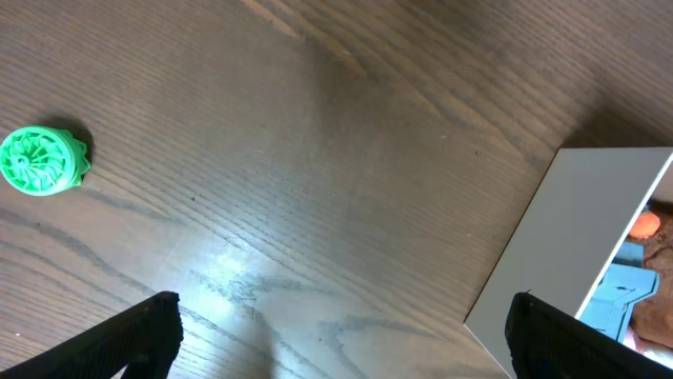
Move the box seen at (602,182), not the camera: which way, horizontally, gets it centred in the image?
Answer: left
Judging by the picture, is the round green toy right of the gripper or left of it?
Answer: left
Does the gripper undershoot the round green toy with its fingertips when it advances 7cm in its pointing direction? Reply YES or NO.
Answer: YES
